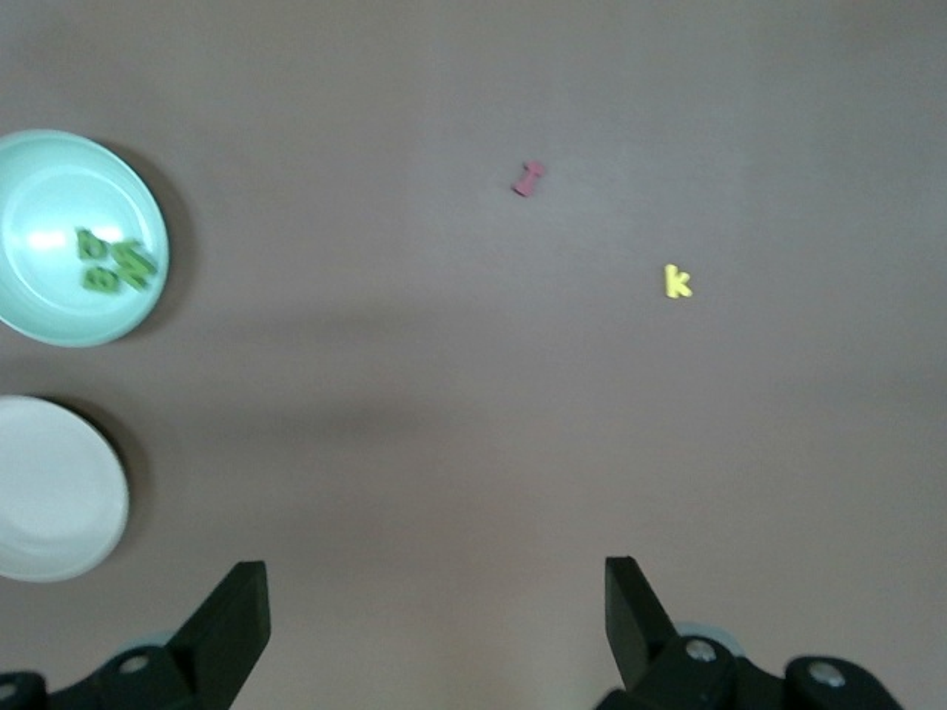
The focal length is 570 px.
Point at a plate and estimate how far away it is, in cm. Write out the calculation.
Position in the image: (67, 185)
Opposite edges: (84, 138), (84, 345)
Size in the image = 345 - 138 = 207 px
Physical size ≈ 19.5 cm
Distance = focal length * physical size / size in the image = 570 * 19.5 / 207 = 53.7 cm
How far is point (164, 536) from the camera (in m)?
0.620
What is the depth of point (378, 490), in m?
0.615
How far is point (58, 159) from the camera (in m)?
0.541
